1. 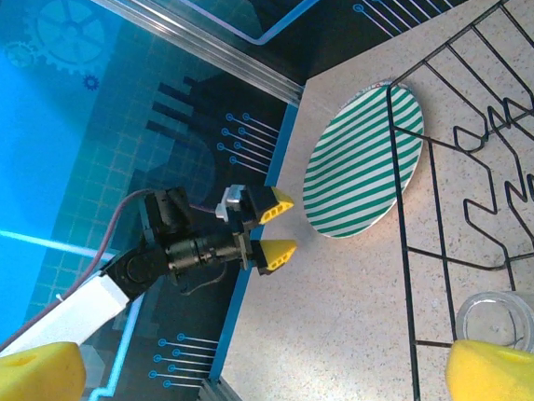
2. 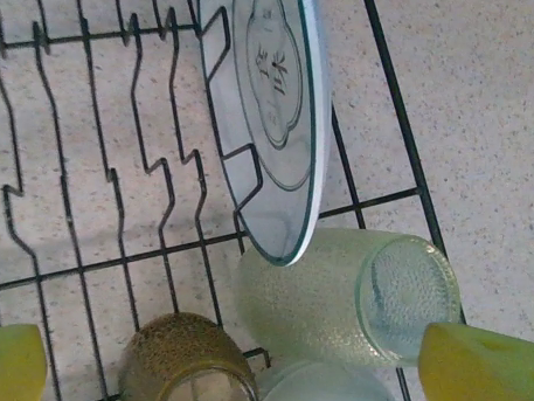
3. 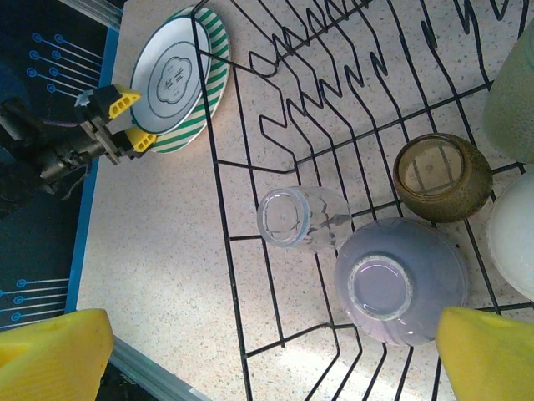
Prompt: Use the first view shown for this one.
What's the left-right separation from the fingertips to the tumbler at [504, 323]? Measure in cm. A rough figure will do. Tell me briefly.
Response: Approximately 17 cm to the right.

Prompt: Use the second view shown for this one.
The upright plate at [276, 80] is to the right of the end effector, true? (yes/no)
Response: yes

